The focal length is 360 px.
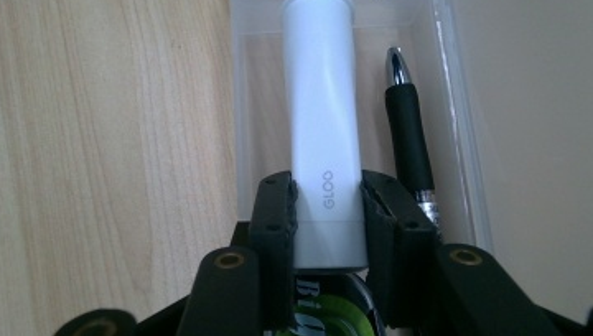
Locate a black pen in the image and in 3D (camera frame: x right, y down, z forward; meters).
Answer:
(407, 139), at (0.038, -0.010, 0.124)

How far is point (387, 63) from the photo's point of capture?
0.14m

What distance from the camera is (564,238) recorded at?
0.13 meters

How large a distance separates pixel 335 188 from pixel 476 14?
10.6 cm

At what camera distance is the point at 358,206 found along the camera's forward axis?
9.3 centimetres

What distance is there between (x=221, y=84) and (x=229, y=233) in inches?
2.24

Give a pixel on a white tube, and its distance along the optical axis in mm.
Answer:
(322, 126), 99 mm

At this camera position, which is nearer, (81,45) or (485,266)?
(485,266)

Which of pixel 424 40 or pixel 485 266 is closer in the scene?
pixel 485 266

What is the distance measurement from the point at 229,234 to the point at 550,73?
140mm

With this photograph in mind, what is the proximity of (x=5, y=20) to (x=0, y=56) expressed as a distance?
16 millimetres

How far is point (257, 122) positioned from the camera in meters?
0.14

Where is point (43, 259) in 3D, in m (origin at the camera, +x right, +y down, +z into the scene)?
(-0.091, 0.033, 0.126)

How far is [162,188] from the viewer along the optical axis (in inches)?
5.18

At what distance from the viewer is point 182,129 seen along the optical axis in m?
0.14

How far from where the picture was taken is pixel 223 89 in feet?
0.46

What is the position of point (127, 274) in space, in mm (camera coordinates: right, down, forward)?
(-60, 38, 126)

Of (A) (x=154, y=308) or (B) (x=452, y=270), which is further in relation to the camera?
(A) (x=154, y=308)

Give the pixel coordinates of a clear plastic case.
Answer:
[457, 101]

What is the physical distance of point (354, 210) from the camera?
0.305 feet
